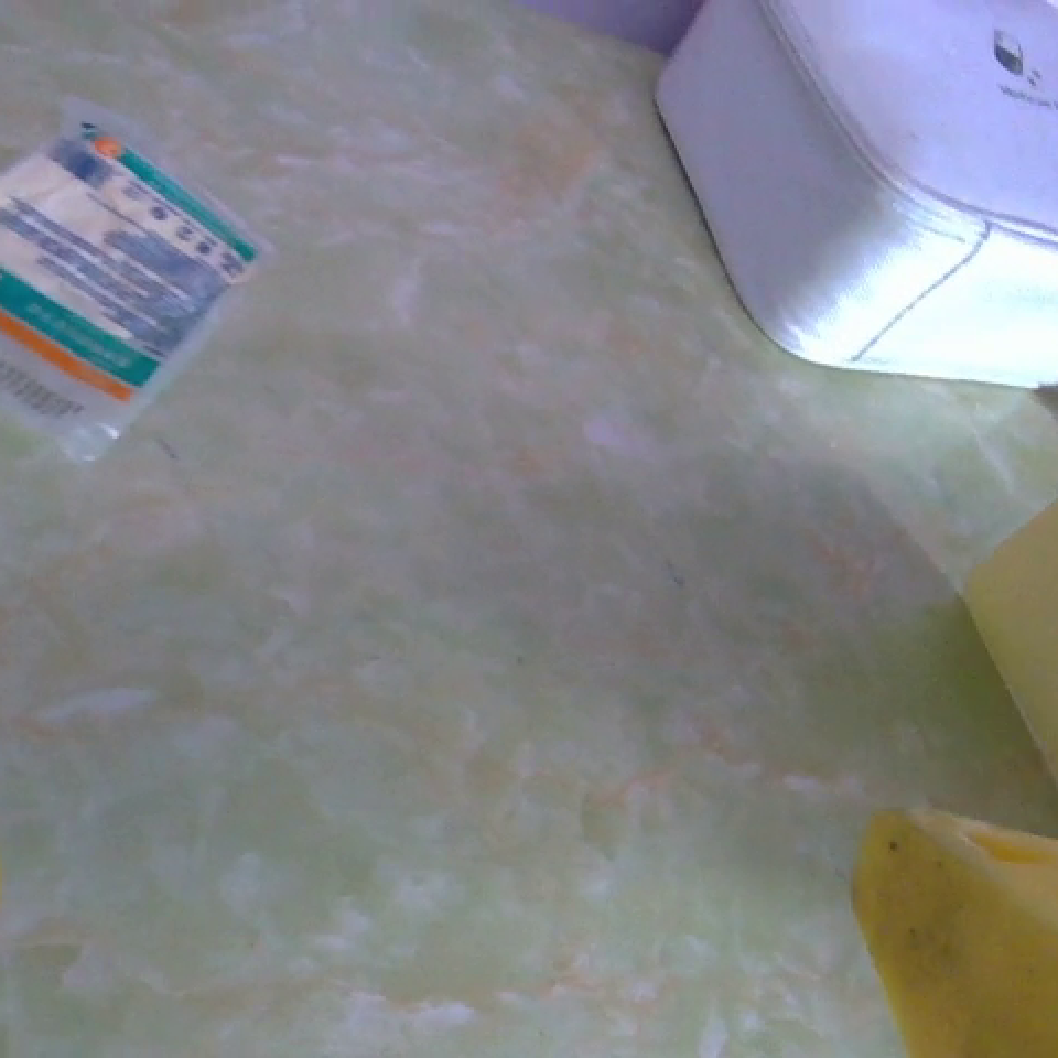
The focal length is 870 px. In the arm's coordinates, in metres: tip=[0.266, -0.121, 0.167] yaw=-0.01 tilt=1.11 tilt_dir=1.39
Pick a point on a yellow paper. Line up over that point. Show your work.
Yellow paper: pixel (1052, 640)
Spot straight below the gripper: (219, 954)
Offset right in the image ≈ 0.298 m
Offset up in the image ≈ 0.121 m
Image right, in the arm's axes = (cos(yaw), sin(yaw)) = (cos(-0.01), sin(-0.01)) = (1.000, -0.010)
Image up, in the arm's axes = (-sin(yaw), cos(yaw)) = (0.010, 1.000)
Move = offset right · image right + offset up · image up = 0.298 · (1.000, -0.010) + 0.121 · (0.010, 1.000) = (0.299, 0.118) m
Goal = tip + move = (0.266, -0.121) + (0.299, 0.118) = (0.565, -0.003) m
Length of the move = √(0.299² + 0.118²) = 0.321 m
Already lined up (within 0.02 m)? 0.321 ≥ 0.02, so no
